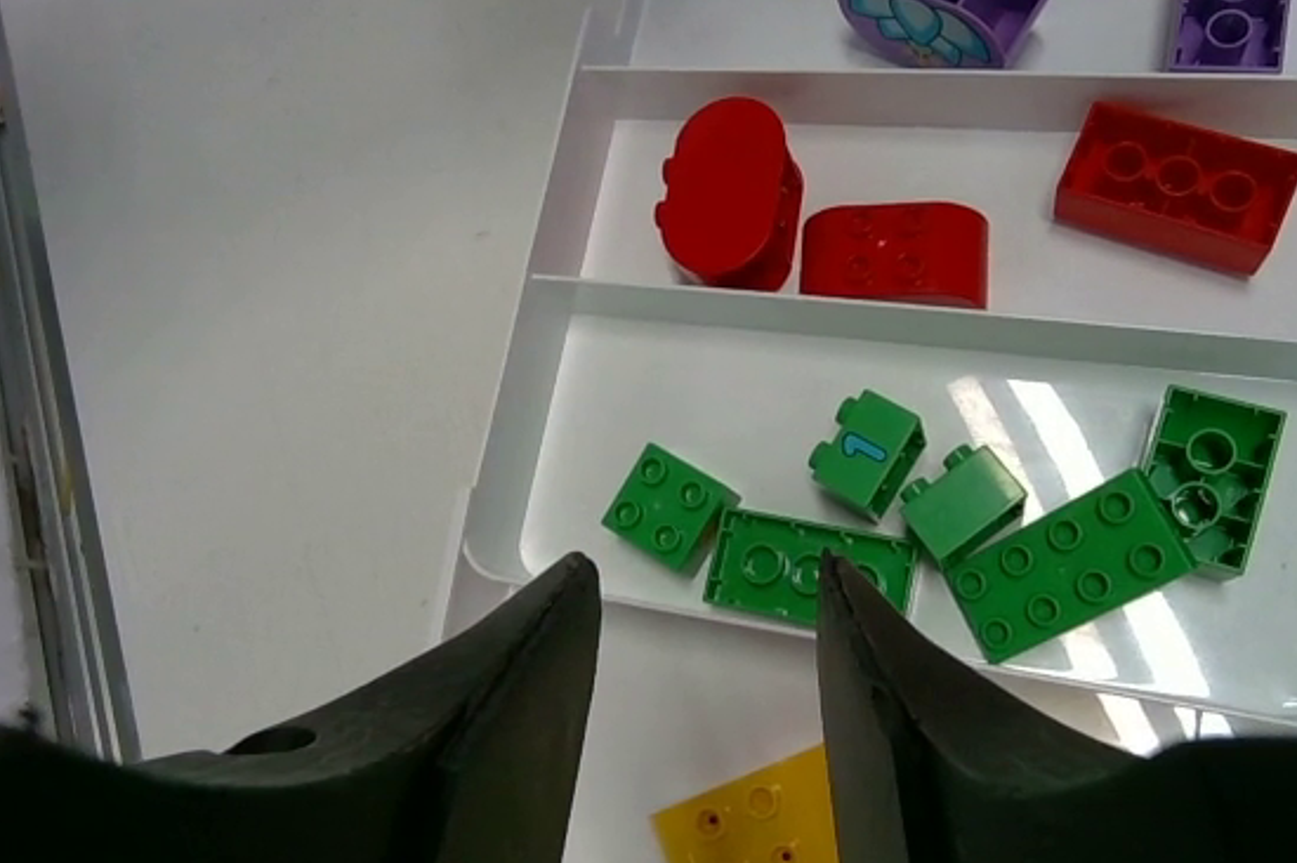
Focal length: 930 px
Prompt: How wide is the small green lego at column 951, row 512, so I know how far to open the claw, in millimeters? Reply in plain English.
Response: The true width of the small green lego at column 951, row 512 is 31mm.

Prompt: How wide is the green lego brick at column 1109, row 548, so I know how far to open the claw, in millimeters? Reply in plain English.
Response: The true width of the green lego brick at column 1109, row 548 is 30mm.

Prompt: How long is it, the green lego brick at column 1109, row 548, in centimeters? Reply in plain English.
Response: Measured along its longest side, the green lego brick at column 1109, row 548 is about 6.4cm.

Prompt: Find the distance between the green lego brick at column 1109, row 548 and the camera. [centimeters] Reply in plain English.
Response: The camera sees the green lego brick at column 1109, row 548 at a depth of 25.2cm.

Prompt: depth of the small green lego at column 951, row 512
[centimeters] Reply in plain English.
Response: The small green lego at column 951, row 512 appears at a camera distance of 26.2cm.

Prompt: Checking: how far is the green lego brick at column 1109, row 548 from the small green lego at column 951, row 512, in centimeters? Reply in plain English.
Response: The vector from the green lego brick at column 1109, row 548 to the small green lego at column 951, row 512 has a length of 4.3cm.

